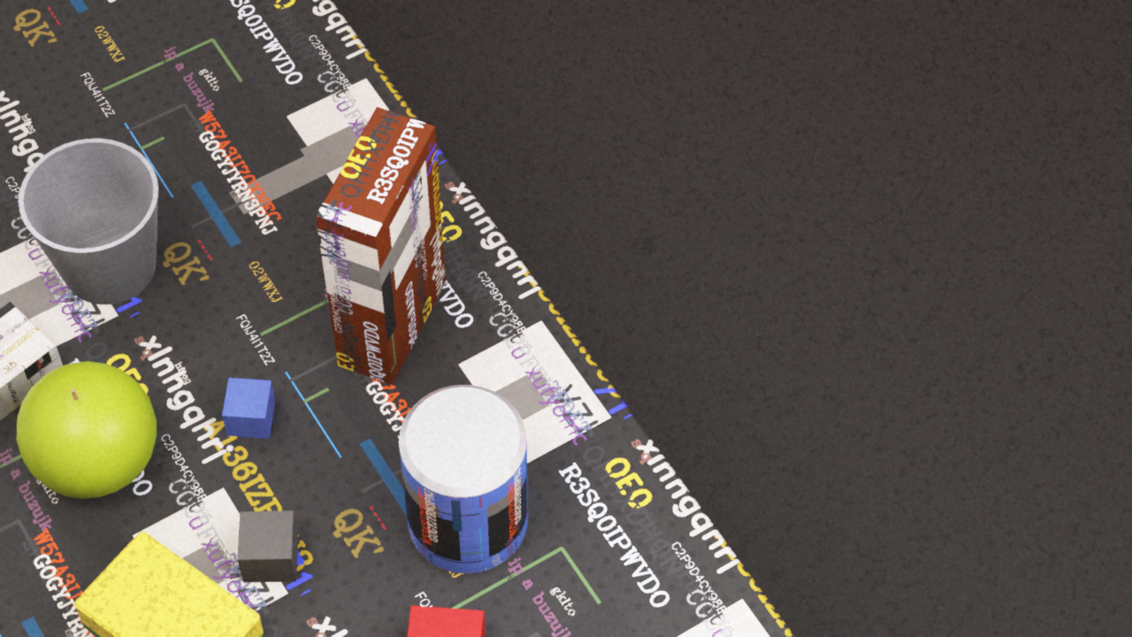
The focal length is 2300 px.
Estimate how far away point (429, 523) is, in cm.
135.4
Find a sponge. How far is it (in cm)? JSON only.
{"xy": [161, 598], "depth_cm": 135.8}
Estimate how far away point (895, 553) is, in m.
2.32
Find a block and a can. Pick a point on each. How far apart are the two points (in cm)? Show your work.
Block: at (248, 408), depth ≈ 143.2 cm
Can: at (464, 478), depth ≈ 131.4 cm
Offset in the image plane ≈ 14.4 cm
Depth offset = 143.2 - 131.4 = 11.8 cm
Total distance = √(offset in the image plane² + depth offset²) = √(14.4² + 11.8²) = 18.6 cm
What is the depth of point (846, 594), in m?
2.30
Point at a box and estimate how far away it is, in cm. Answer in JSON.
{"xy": [383, 244], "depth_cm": 134.5}
